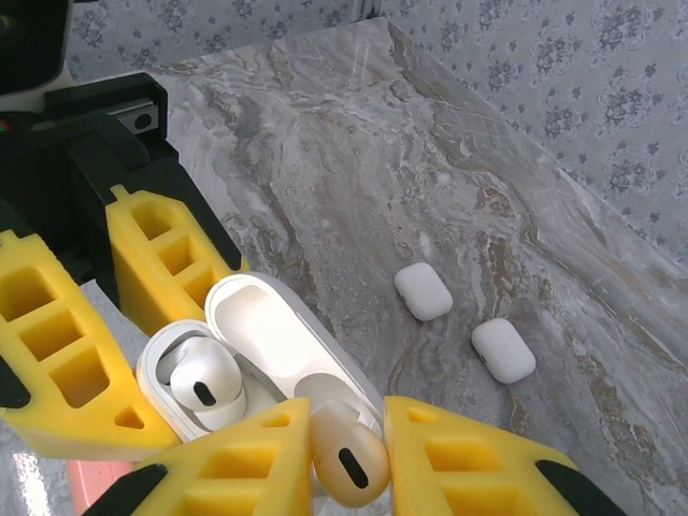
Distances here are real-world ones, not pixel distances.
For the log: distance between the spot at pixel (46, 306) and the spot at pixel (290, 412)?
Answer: 63 mm
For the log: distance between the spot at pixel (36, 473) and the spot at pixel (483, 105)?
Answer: 670 mm
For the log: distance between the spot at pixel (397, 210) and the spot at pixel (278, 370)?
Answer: 405 mm
